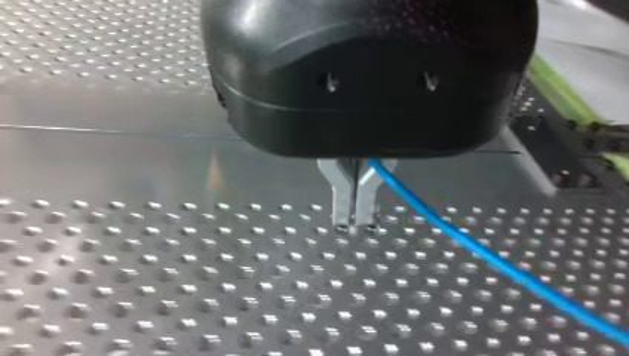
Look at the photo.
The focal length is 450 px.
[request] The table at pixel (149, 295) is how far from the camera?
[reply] 22.8 cm
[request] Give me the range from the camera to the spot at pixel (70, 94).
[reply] 33.1 cm
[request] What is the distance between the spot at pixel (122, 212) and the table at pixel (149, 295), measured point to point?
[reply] 6.0 cm
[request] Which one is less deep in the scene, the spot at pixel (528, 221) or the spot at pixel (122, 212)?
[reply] the spot at pixel (122, 212)
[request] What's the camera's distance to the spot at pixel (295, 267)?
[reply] 25.9 cm
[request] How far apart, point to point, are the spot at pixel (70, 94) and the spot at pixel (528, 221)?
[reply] 34.7 cm
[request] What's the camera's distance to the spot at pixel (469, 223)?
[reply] 31.6 cm
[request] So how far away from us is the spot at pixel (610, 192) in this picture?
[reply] 37.7 cm
